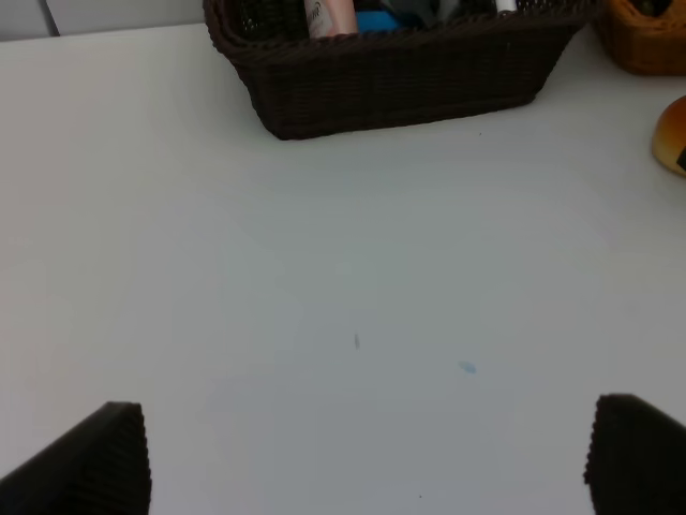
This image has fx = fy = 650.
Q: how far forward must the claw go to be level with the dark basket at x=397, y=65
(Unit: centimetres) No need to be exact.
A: ~41 centimetres
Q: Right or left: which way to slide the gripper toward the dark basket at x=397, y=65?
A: right
